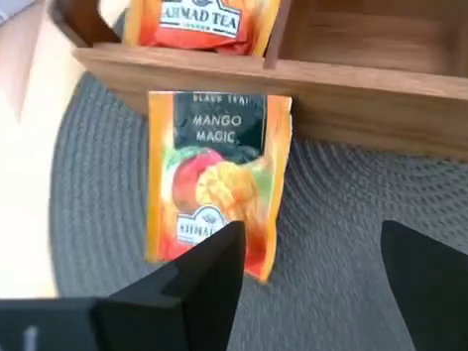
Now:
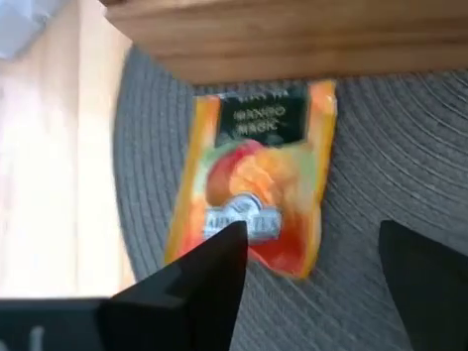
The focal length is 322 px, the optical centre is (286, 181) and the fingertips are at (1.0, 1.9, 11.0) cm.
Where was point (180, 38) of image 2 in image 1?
[138, 82]
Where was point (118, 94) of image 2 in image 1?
[67, 108]
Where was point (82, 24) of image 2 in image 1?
[41, 33]
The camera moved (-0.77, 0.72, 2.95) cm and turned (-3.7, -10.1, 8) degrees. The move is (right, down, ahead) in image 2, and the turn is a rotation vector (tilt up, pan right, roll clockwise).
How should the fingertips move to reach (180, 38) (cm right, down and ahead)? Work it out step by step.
Match in image 1: (138, 82)
Lens distortion: small
Without the rotation = (138, 82) rotated by (3.7, 10.1, -8) degrees = (187, 83)
Shift in y = 83 − 38 = 45 px
Pixels from centre = 83 − 181 = -98 px
Depth = (focal length × move down − pixels from centre × move ahead) ÷ shift = (322 × 0.72 − (-98) × 2.95) ÷ 45 = (231.84 − (-289.1)) ÷ 45 = 520.94 ÷ 45 = 11.6 cm
Right of the camera = (x − centre x) × depth ÷ focal length = (180 − 286) × 11.6 ÷ 322 = -3.8 cm
Down from the camera = (y − centre y) × depth ÷ focal length = (38 − 181) × 11.6 ÷ 322 = -5.2 cm
From the fingertips = (right, down, depth) − fingertips = (-3.8, -5.2, 11.6) − (1.0, 1.9, 11.0) = (-4.8, -7.1, 0.6) cm
Between the fingers? no
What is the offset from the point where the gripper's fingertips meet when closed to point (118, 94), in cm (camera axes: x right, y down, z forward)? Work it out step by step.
Match in image 1: (67, 108)
Lens distortion: small
Without the rotation = (67, 108) rotated by (3.7, 10.1, -8) degrees = (131, 119)
Shift in y = 119 − 94 = 25 px
Pixels from centre = 119 − 181 = -62 px
Depth = (focal length × move down − pixels from centre × move ahead) ÷ shift = (322 × 0.72 − (-62) × 2.95) ÷ 25 = (231.84 − (-182.9)) ÷ 25 = 414.74 ÷ 25 = 16.6 cm
Right of the camera = (x − centre x) × depth ÷ focal length = (118 − 286) × 16.6 ÷ 322 = -8.7 cm
Down from the camera = (y − centre y) × depth ÷ focal length = (94 − 181) × 16.6 ÷ 322 = -4.5 cm
From the fingertips = (right, down, depth) − fingertips = (-8.7, -4.5, 16.6) − (1.0, 1.9, 11.0) = (-9.7, -6.4, 5.6) cm
Between the fingers? no
